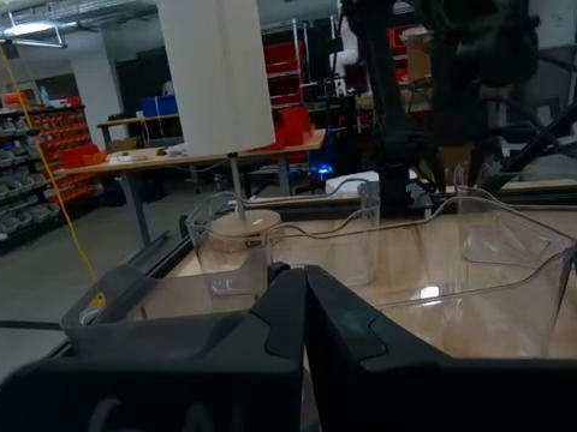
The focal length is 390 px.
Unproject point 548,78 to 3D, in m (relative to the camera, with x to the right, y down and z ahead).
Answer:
(1.871, -0.991, 2.859)

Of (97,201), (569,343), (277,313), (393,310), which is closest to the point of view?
(277,313)

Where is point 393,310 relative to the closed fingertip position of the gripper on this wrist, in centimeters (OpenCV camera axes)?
(11.3, 8.7, 33.5)

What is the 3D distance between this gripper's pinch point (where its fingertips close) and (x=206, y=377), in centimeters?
7.7

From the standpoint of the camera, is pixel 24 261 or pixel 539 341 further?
pixel 24 261

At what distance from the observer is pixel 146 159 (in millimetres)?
2691

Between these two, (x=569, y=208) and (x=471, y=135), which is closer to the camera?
(x=471, y=135)

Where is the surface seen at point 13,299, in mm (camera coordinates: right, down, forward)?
(-2112, 642, 2877)

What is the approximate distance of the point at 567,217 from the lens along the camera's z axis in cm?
64.0

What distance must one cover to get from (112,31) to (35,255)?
2971mm

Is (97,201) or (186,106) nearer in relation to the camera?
(186,106)

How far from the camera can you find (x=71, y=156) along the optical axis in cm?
293.8

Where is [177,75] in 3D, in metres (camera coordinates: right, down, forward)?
(-0.180, -0.228, 0.623)

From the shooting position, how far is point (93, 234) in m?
3.825

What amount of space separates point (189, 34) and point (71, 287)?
2.932 m

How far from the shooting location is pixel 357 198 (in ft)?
2.551

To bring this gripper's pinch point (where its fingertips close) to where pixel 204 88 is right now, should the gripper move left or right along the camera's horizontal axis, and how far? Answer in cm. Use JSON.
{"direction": "left", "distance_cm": 13.9}

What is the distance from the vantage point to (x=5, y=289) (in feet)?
10.038

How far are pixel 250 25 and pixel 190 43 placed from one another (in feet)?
0.320

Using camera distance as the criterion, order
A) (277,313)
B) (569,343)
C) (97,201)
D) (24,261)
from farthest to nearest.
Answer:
(97,201) > (24,261) > (569,343) > (277,313)

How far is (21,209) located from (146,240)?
207.4 centimetres

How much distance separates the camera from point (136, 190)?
10.098 ft

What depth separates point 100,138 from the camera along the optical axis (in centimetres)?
509.2

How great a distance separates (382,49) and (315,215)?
0.326 meters

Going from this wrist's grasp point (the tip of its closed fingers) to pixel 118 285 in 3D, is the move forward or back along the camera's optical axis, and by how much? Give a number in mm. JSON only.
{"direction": "forward", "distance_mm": 362}

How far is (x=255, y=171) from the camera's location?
330.7cm

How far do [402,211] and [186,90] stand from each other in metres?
0.435
